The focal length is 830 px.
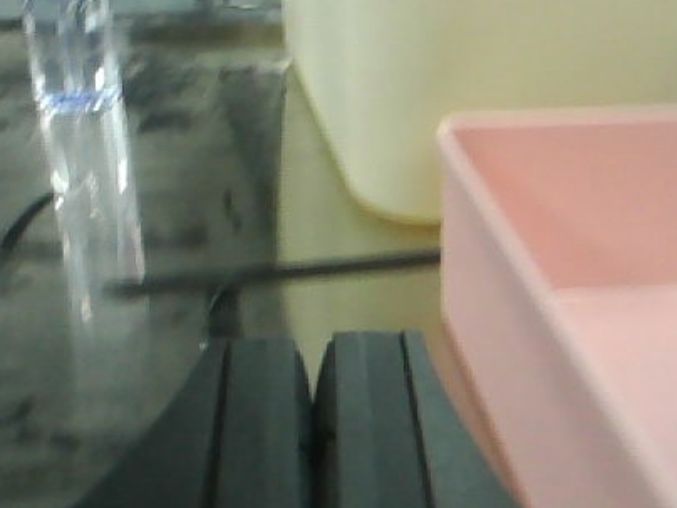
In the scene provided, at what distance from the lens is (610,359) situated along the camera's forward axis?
0.38 metres

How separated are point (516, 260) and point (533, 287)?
0.051 feet

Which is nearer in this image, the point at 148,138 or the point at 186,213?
the point at 186,213

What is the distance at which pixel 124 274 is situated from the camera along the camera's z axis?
0.44 m

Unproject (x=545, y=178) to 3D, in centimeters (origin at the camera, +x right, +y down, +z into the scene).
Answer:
(9.5, -3.5, 38.2)

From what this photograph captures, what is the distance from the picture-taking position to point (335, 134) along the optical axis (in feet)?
1.67

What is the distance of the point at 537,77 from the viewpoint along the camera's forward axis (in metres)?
0.42

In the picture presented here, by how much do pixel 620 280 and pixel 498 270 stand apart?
0.463ft

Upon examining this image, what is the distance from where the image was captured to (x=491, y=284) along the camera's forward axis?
0.32 meters

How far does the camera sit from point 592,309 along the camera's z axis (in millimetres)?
409

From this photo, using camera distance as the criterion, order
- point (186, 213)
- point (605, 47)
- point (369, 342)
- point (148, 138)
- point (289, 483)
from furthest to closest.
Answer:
1. point (148, 138)
2. point (186, 213)
3. point (605, 47)
4. point (369, 342)
5. point (289, 483)

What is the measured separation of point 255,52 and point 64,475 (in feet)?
1.47

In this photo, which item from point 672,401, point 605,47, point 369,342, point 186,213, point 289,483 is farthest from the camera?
point 186,213

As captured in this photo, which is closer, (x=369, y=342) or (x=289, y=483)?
(x=289, y=483)

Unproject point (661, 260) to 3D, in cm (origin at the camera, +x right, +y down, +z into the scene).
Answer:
(15.8, 0.3, 41.7)

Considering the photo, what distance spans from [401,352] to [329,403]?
0.044 ft

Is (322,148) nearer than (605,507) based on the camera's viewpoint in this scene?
No

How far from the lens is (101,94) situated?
588mm

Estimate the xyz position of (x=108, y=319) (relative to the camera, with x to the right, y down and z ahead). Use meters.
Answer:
(-0.112, 0.032, 0.407)

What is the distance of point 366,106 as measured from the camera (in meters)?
0.44

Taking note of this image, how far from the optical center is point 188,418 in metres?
0.09

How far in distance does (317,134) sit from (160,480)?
499 millimetres
